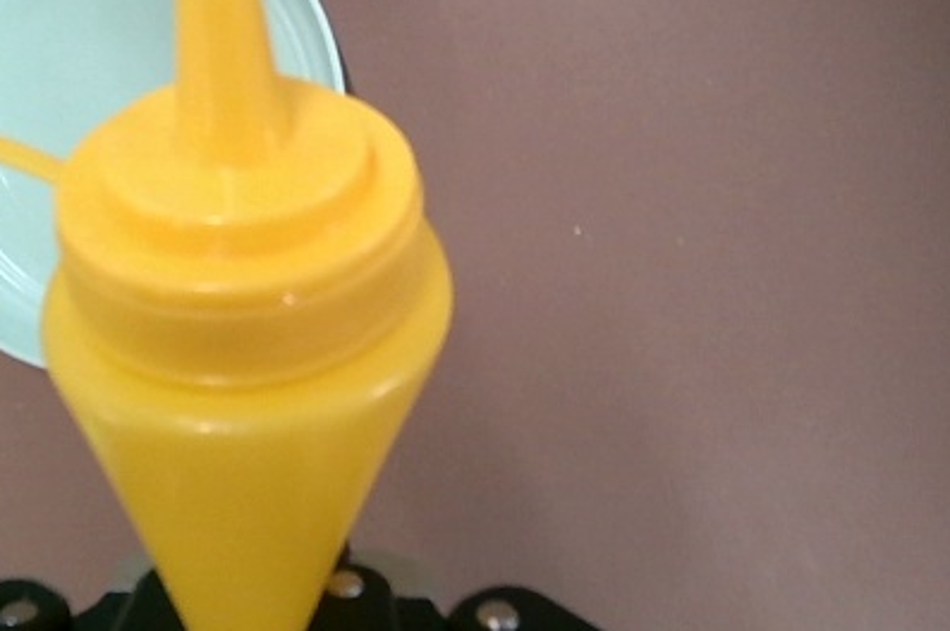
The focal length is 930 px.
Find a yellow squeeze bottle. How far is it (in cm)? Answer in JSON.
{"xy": [233, 347], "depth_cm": 9.1}
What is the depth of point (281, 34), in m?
0.357
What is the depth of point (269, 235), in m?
0.089
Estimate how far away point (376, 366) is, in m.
0.096
